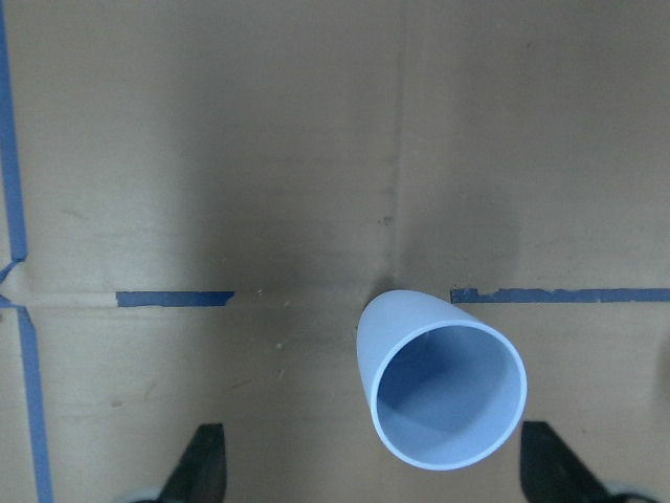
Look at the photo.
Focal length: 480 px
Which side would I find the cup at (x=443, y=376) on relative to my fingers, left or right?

right

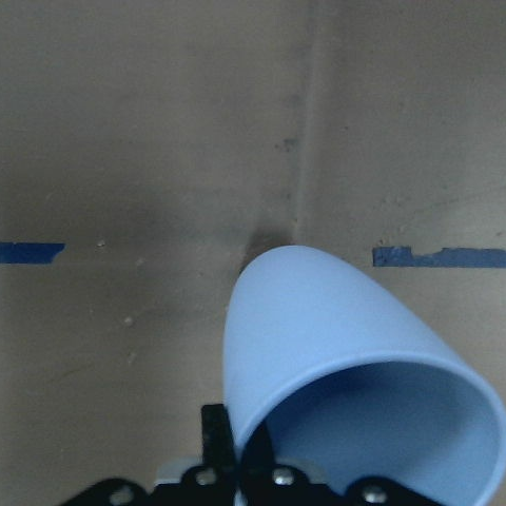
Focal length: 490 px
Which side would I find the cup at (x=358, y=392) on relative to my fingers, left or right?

right

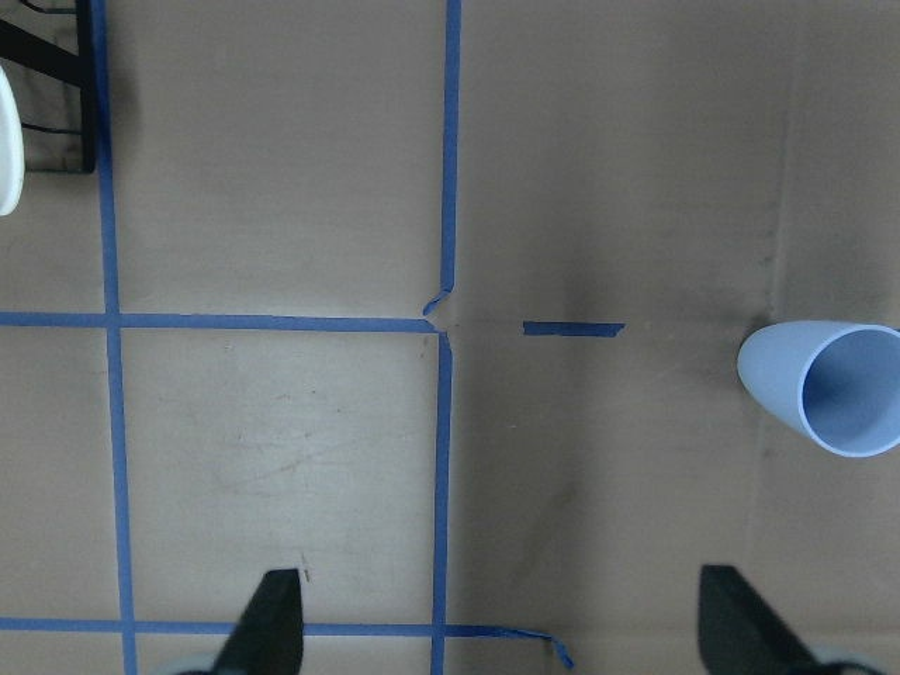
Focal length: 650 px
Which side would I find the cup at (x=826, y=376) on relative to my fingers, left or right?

right

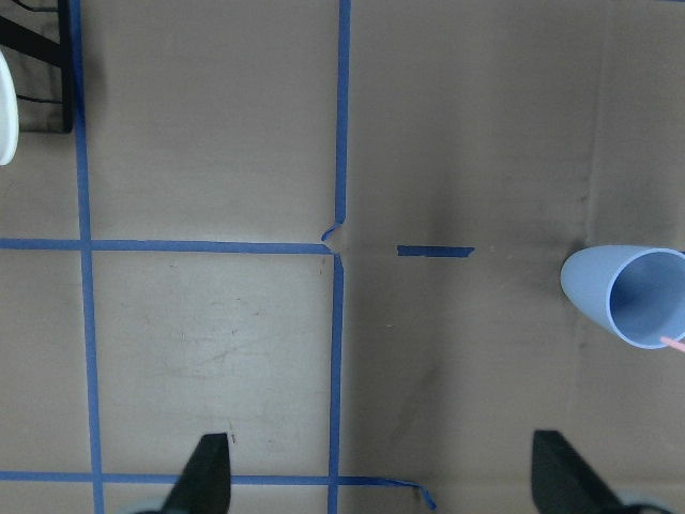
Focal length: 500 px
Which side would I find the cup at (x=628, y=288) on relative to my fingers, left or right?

right

